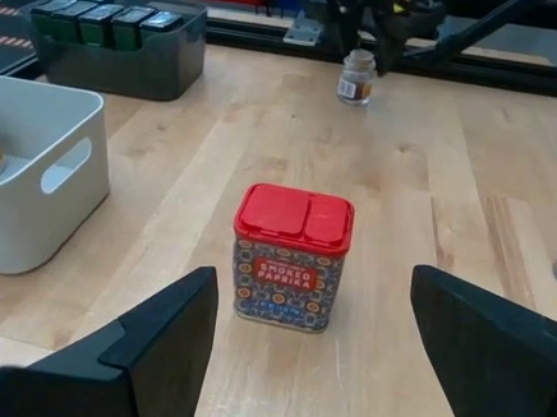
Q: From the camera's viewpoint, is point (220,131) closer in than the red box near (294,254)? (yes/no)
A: No
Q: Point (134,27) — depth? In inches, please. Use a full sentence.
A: Point (134,27) has a depth from the camera of 18.0in.
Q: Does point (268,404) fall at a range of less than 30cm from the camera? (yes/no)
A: Yes
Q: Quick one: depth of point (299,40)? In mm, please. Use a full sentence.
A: Seen from the camera, point (299,40) lies at a depth of 642mm.
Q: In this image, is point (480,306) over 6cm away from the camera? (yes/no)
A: Yes
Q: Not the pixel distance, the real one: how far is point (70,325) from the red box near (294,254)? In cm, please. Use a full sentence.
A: Measured point to point, point (70,325) and the red box near (294,254) are 15.3cm apart.
